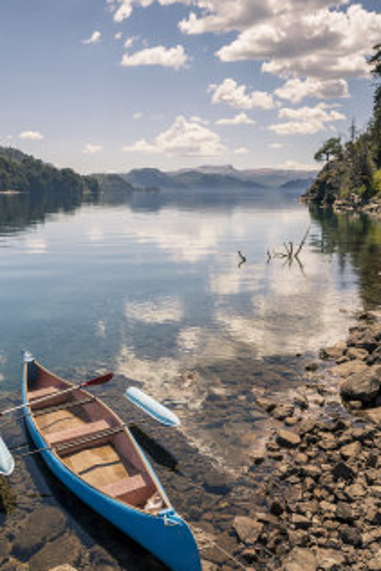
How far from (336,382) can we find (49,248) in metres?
49.0

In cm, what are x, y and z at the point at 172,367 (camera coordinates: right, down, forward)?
(-98, 406, 2103)

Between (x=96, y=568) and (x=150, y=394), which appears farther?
(x=150, y=394)

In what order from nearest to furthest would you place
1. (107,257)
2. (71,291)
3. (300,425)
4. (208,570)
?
(208,570)
(300,425)
(71,291)
(107,257)

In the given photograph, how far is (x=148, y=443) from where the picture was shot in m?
14.9

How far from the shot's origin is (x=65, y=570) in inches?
363

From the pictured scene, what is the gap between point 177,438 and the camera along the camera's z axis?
49.6ft

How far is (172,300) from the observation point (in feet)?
109

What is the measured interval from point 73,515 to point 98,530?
0.98m

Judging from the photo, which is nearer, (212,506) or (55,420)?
(212,506)

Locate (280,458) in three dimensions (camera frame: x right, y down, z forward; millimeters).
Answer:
(2698, 5344, 13495)

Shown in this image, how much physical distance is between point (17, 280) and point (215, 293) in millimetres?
18978

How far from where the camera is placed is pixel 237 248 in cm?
6062

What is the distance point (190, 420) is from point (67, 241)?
55.4m

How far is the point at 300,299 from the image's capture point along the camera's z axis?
34.2m

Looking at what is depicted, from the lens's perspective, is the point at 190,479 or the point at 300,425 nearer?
the point at 190,479

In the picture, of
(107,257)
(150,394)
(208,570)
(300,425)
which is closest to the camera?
(208,570)

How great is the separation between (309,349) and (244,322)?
564cm

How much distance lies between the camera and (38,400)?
15309 mm

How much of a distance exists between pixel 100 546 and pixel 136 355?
41.5 ft

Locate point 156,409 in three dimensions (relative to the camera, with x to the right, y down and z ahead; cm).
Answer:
(-124, 428, 1473)

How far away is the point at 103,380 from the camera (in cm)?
1769

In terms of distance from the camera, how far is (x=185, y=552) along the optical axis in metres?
8.64
